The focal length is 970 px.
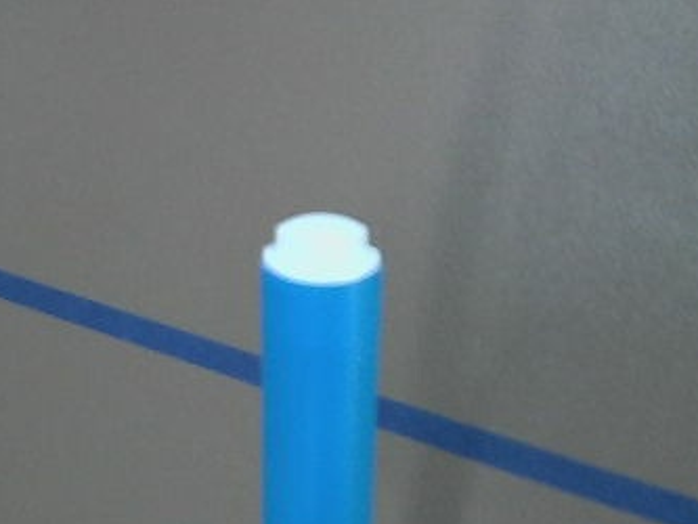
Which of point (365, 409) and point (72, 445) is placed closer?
point (365, 409)

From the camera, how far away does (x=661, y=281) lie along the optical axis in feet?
1.031

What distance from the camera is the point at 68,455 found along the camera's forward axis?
1.039 ft

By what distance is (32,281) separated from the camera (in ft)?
1.119

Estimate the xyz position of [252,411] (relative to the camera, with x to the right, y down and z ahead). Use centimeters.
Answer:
(-3.1, 4.9, 31.5)

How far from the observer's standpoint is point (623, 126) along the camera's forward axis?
33.4 centimetres

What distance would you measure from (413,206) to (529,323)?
0.055m

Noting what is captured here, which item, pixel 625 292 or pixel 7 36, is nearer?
pixel 625 292

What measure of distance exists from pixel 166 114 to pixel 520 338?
0.152m

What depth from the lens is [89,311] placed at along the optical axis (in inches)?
13.15

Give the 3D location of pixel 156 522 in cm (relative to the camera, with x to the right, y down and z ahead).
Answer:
(-6.1, 8.3, 30.6)

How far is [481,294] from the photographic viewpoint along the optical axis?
31.9 cm

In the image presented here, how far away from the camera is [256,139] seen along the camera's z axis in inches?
13.78

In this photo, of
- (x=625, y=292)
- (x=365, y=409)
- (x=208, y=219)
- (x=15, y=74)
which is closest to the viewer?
(x=365, y=409)

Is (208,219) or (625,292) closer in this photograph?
(625,292)

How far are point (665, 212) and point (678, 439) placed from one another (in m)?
0.072

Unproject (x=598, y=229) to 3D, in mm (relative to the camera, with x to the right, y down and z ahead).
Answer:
(79, -11, 322)

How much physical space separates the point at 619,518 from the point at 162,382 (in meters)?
0.146

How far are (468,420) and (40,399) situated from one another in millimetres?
143

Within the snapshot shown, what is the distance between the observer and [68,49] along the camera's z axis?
376 mm

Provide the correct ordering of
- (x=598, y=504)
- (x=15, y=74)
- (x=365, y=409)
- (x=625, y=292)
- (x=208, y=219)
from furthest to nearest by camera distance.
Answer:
(x=15, y=74)
(x=208, y=219)
(x=625, y=292)
(x=598, y=504)
(x=365, y=409)

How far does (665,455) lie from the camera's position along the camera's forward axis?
29.6cm

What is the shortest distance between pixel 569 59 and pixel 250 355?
0.493ft
